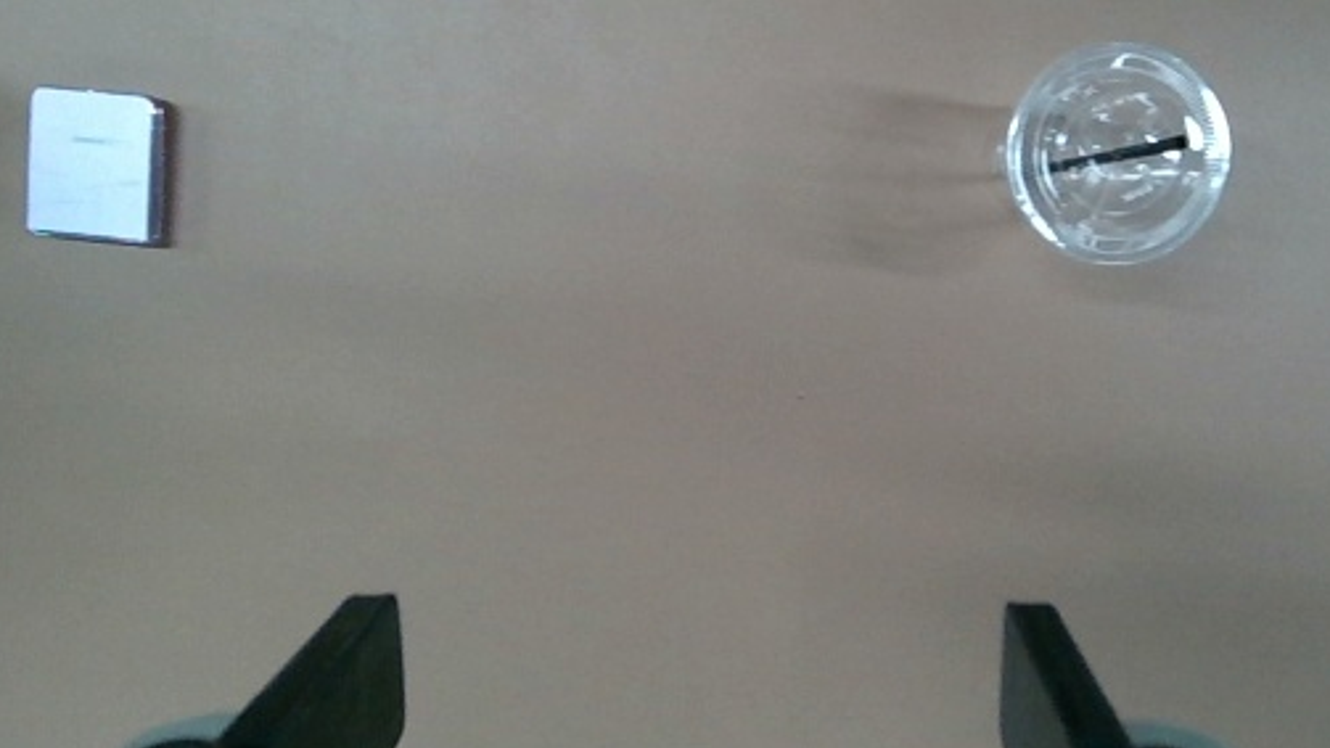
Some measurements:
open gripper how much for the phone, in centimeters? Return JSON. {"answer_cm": 8.1}
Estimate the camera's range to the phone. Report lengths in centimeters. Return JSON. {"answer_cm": 58.8}
